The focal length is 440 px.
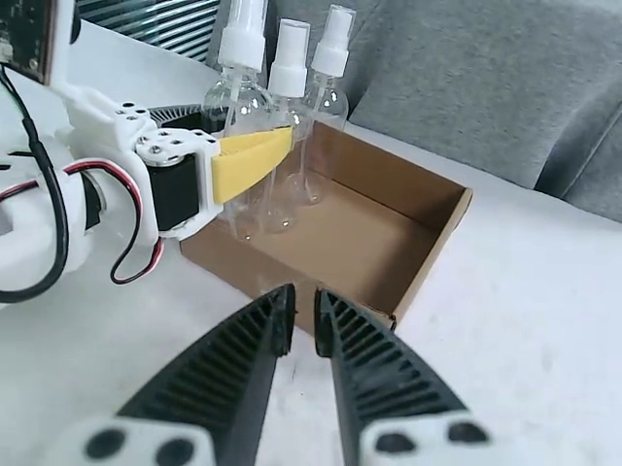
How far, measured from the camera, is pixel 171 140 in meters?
0.184

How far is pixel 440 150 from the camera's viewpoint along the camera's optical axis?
18.15 inches

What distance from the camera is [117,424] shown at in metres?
0.075

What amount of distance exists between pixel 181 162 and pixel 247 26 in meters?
0.084

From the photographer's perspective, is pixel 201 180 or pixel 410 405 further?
pixel 201 180

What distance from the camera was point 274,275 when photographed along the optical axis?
266mm

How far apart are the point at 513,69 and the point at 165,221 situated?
33.1 cm

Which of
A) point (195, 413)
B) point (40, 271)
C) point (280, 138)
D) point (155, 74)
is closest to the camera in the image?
point (195, 413)

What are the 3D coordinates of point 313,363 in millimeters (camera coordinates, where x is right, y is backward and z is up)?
(-4, -266, -79)

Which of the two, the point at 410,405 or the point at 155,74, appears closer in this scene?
the point at 410,405

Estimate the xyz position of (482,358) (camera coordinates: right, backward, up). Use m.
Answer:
(0.110, -0.298, -0.085)

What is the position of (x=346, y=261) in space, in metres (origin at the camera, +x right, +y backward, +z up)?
(0.020, -0.336, -0.022)

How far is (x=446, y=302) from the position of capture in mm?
329

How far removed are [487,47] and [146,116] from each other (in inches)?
12.29

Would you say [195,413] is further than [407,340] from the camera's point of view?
No

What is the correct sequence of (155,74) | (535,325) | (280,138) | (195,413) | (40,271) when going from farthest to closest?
(155,74)
(535,325)
(280,138)
(40,271)
(195,413)

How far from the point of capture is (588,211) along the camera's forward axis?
1.441ft

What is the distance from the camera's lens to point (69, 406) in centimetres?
22.0

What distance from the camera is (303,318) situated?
27.4 cm

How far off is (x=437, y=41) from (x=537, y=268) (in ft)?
0.718

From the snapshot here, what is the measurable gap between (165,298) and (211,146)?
0.128 metres

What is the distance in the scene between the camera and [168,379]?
0.298 ft

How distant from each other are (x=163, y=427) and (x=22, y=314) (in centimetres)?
22.5
